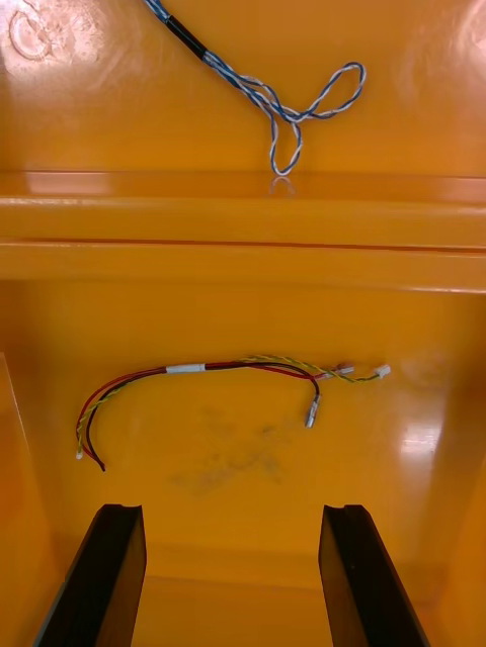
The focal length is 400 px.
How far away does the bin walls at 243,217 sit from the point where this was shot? Approximately 13.6 cm
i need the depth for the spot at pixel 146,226 Approximately 14.0 cm
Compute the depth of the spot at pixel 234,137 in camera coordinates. Approximately 18.2 cm
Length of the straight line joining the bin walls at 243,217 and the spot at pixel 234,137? Approximately 6.8 cm
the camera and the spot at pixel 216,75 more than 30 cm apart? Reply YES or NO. NO
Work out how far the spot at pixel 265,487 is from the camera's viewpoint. Approximately 26.9 cm
